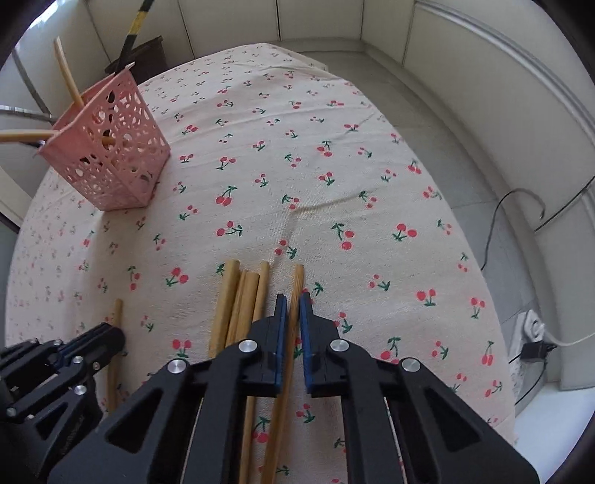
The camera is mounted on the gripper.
Operator: Tell me how far into the scene pixel (356,187) sits, measured from the camera.
Robot: 0.155 meters.
Operator: Tell me how far into the scene pixel (122,318) sits, measured from the camera.
Robot: 0.125 meters.
Operator: Tell me how far into the scene pixel (211,269) sits, measured from the camera.
Robot: 0.136 meters.
Operator: Tell me how far into the scene pixel (102,250) sits, measured from the camera.
Robot: 0.148 meters.
Operator: Tell me how far into the scene pixel (384,184) sits, measured from the camera.
Robot: 0.156 meters.
Operator: Tell me how far into the scene pixel (362,116) sits, measured from the camera.
Robot: 0.192 meters.
Operator: What is the Euclidean distance between pixel (356,187) and pixel (102,250)?
Robot: 0.217 meters.
Operator: More than 0.08 meters between the camera and pixel (464,264)? True or false?
Robot: True.
